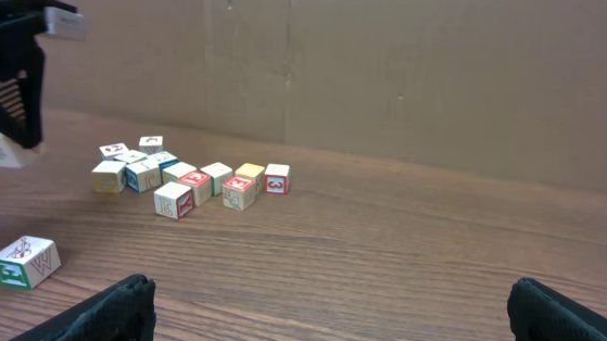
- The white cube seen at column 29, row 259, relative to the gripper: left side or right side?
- Left, judging by the image.
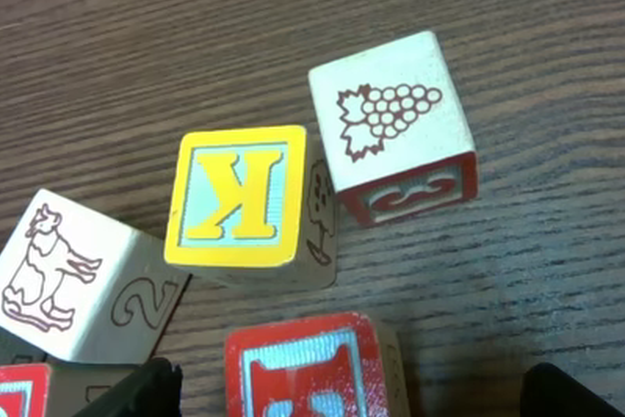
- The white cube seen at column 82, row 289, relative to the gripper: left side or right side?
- Left, judging by the image.
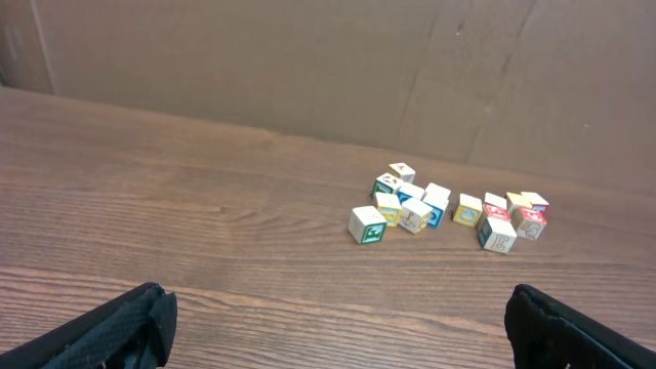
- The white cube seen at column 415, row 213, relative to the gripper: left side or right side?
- Right, judging by the image.
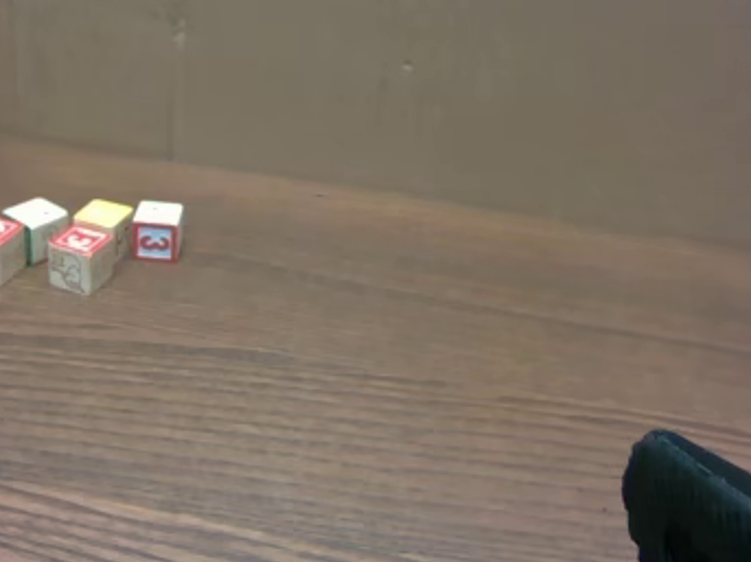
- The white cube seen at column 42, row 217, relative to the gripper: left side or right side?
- Left, judging by the image.
